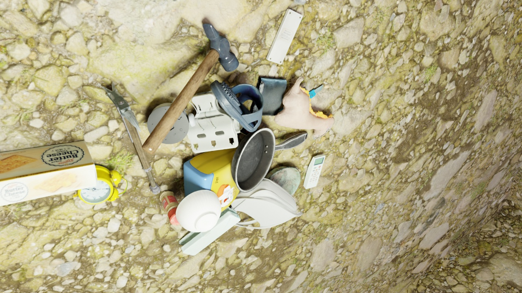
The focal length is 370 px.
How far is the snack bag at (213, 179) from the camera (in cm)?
105.6
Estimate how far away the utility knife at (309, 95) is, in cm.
111.8
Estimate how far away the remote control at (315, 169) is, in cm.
132.6
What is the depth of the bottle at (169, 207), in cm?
99.5
